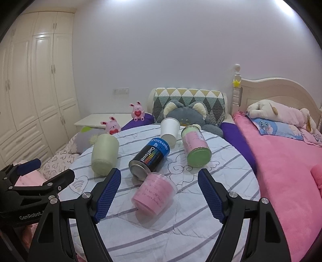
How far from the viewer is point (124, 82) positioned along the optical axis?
1.333 m

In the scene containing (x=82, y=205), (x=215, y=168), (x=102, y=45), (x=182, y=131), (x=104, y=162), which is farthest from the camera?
(x=102, y=45)

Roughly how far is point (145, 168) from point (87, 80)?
5.890ft

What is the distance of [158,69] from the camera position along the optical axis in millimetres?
1150

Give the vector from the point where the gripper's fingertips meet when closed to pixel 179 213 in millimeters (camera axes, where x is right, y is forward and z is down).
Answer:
(36, 74, 106)

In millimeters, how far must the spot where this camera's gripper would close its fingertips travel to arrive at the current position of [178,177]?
178

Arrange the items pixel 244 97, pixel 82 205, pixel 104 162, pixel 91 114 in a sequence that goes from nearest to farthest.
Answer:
1. pixel 82 205
2. pixel 104 162
3. pixel 244 97
4. pixel 91 114

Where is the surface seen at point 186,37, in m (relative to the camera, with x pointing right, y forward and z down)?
(0.267, 0.879, -0.967)

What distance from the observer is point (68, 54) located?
121.8 centimetres

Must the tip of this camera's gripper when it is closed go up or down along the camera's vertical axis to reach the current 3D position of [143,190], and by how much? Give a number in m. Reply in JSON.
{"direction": "down", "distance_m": 0.054}

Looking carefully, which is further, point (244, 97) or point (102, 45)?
point (102, 45)

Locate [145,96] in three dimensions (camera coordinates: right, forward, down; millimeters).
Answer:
(-157, 1351, -474)

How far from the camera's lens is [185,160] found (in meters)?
0.345

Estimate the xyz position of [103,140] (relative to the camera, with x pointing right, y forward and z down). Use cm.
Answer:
(-15.6, 32.4, 0.7)

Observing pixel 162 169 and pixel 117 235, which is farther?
pixel 162 169

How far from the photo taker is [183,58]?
1.011 m

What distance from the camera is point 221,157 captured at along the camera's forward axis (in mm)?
341

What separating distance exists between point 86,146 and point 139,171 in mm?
1045

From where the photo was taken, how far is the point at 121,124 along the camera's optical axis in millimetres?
1247

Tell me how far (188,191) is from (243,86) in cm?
117.9

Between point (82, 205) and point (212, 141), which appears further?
point (212, 141)

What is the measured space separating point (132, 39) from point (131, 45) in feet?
0.200

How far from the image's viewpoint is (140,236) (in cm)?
16.2

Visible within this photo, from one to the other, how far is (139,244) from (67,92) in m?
2.115

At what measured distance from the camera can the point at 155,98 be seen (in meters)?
1.139

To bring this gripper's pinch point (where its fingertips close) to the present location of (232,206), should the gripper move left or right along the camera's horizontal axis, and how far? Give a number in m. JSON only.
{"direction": "right", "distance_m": 0.046}

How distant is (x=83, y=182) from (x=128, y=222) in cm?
16.7
